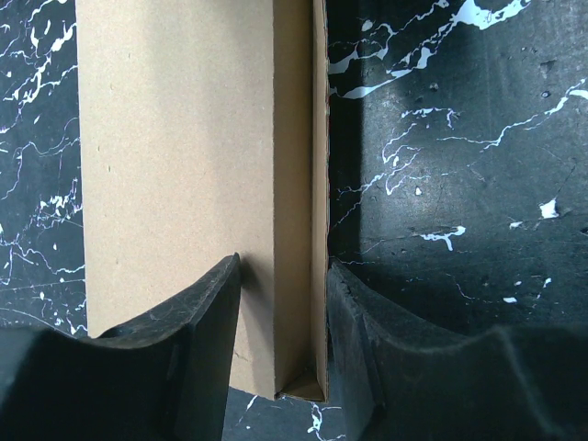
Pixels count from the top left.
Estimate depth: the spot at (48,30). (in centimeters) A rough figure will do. 27 cm
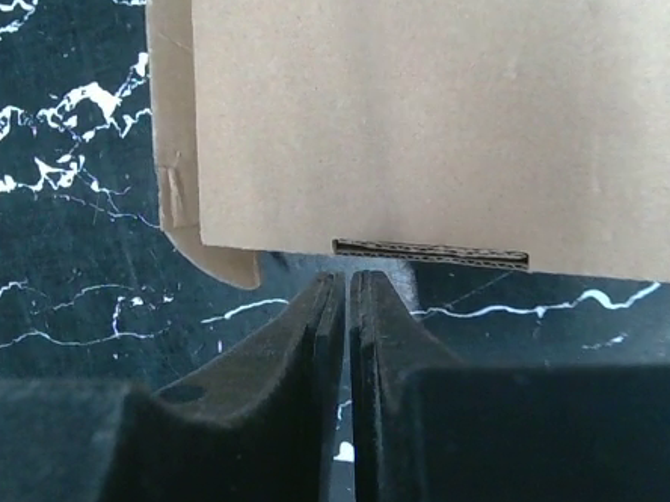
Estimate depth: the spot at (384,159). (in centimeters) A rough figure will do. 15 cm
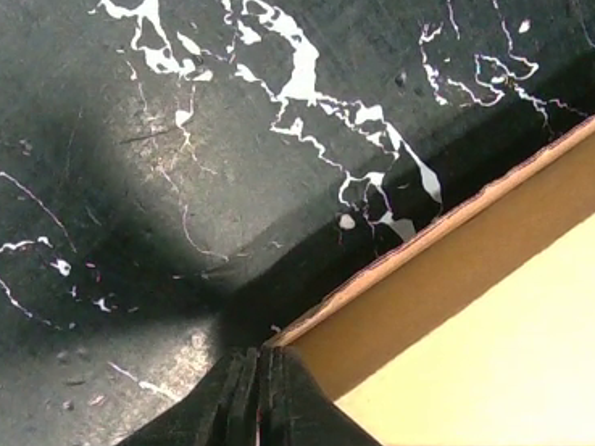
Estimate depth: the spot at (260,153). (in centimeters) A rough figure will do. 16 cm
